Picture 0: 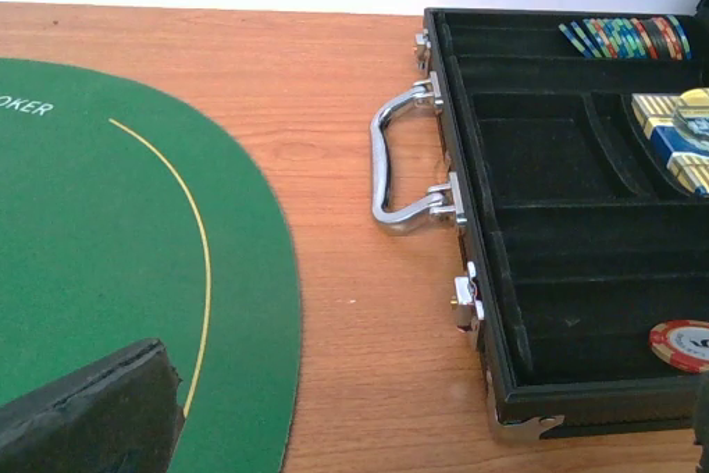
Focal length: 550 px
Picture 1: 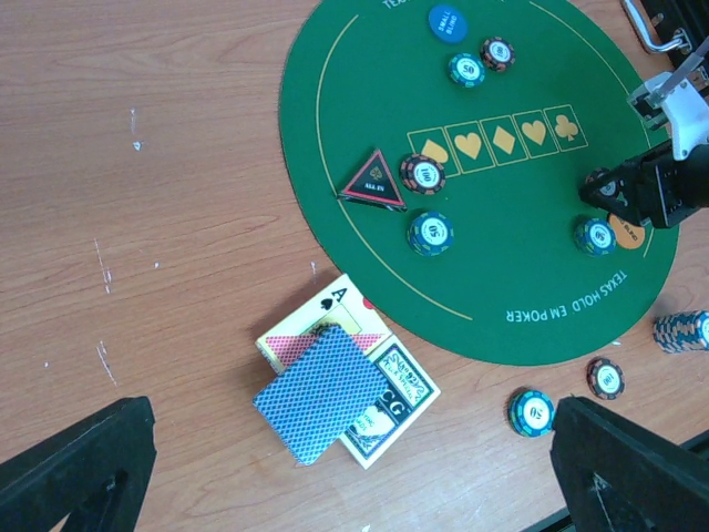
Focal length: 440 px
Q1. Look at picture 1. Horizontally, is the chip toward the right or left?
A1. right

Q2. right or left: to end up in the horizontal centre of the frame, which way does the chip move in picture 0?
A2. left

